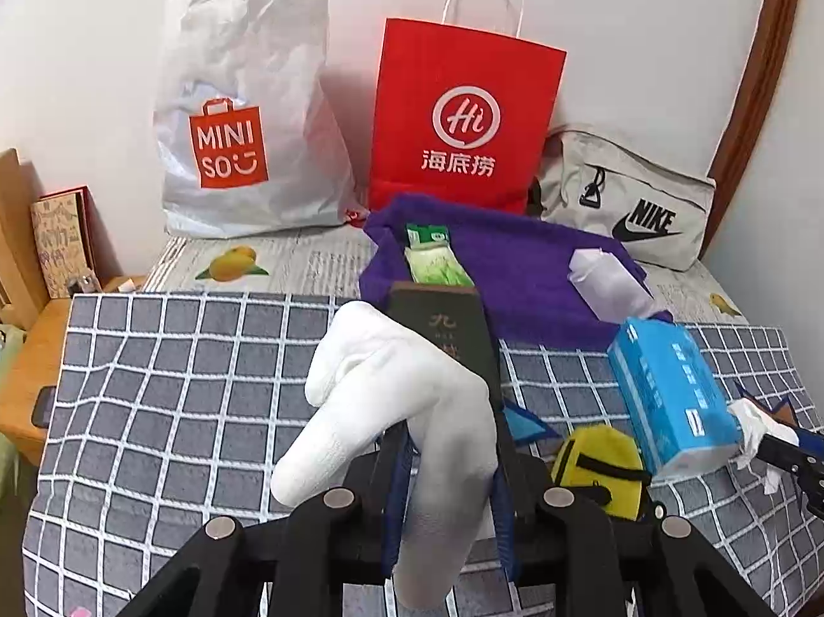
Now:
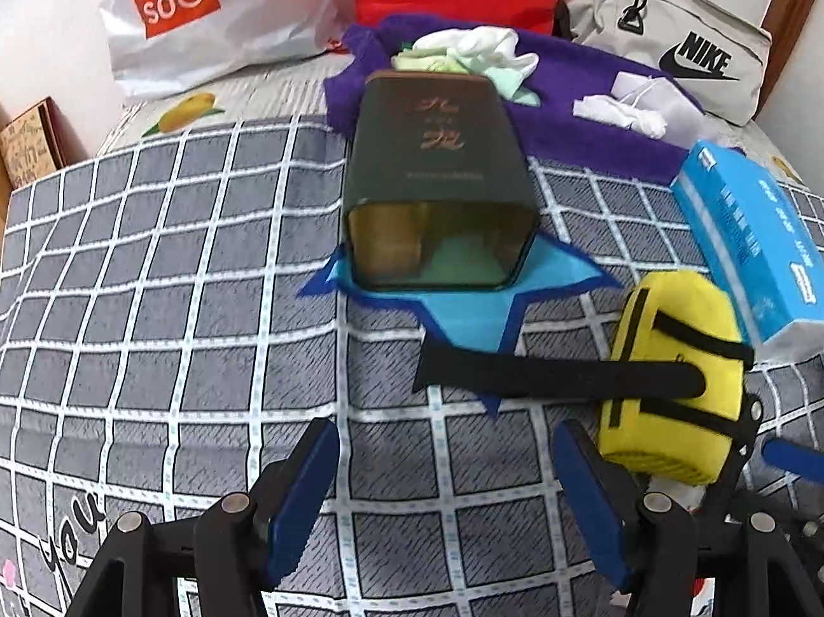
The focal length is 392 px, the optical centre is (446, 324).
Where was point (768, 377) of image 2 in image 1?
[673, 488]
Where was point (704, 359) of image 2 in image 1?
[613, 483]
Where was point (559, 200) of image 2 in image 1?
[519, 376]
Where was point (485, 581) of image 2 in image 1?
[470, 616]
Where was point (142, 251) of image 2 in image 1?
[218, 390]
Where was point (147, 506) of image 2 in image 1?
hidden
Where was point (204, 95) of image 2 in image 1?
[246, 249]
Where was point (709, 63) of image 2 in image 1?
[655, 225]
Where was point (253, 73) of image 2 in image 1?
[286, 235]
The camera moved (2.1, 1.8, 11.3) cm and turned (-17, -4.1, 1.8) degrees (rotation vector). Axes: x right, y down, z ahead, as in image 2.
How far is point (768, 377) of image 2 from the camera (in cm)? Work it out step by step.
Match in image 1: (673, 488)
Lens distortion: too large to triangulate
Estimated depth ≈ 18.7 cm
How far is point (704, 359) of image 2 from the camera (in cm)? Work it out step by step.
Match in image 1: (613, 483)
Lens distortion: too large to triangulate
Estimated depth ≈ 16.5 cm
